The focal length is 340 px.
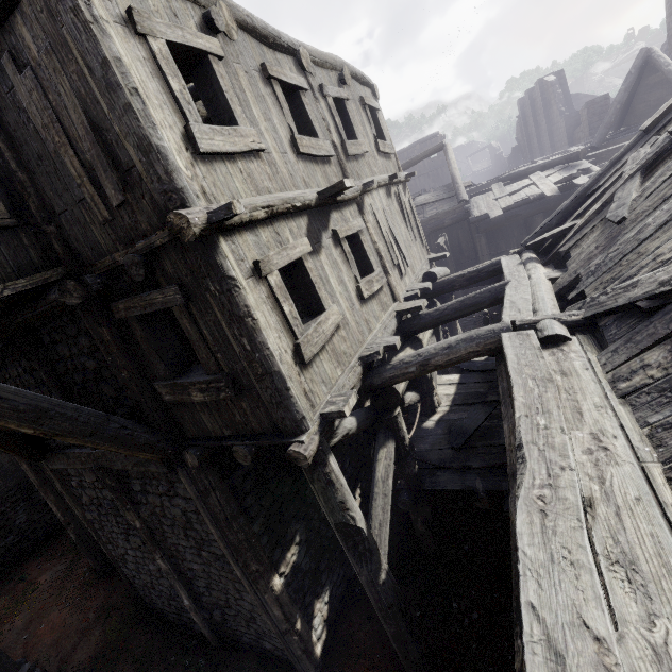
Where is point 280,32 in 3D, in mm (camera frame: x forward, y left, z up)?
(6113, 1000, 5451)

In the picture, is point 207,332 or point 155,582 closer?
point 207,332

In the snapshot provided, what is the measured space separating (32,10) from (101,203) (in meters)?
1.78

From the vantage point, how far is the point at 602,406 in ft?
9.75

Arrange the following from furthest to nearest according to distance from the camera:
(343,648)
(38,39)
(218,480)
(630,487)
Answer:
(343,648) → (218,480) → (38,39) → (630,487)

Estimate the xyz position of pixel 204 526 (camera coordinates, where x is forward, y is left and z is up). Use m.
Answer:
(5.69, 2.19, -3.19)

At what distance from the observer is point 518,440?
289 centimetres

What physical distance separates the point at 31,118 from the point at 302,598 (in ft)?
27.6

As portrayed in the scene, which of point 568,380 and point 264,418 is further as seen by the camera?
point 264,418

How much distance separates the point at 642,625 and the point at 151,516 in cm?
720

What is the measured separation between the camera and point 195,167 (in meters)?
3.75

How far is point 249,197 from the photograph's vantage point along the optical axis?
4406 millimetres

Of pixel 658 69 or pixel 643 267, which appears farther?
pixel 658 69

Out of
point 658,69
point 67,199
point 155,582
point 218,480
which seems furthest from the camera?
point 658,69

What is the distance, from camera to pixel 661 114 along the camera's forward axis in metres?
6.22

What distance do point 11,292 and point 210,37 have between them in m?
3.95

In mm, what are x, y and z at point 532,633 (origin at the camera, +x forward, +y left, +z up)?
(1693, -979, -1482)

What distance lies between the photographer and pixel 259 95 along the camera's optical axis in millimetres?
5211

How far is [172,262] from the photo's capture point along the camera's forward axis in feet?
12.7

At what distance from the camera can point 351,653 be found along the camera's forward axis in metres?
6.56

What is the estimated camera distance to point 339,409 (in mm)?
4301

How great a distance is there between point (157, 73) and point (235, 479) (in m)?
5.69

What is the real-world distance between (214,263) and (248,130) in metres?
2.25
